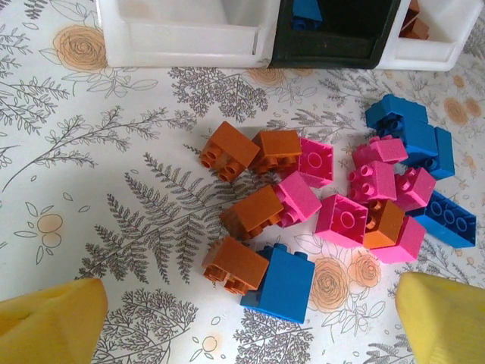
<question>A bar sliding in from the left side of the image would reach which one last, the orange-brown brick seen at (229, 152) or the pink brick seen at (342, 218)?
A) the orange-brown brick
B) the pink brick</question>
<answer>B) the pink brick</answer>
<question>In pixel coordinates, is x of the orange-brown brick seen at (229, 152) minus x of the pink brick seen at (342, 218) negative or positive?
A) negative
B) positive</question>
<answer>A) negative</answer>
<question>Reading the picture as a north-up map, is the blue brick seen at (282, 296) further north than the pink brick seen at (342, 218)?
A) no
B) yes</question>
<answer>A) no</answer>
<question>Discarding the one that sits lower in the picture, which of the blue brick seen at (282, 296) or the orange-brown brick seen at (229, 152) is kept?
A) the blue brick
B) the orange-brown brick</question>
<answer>B) the orange-brown brick</answer>
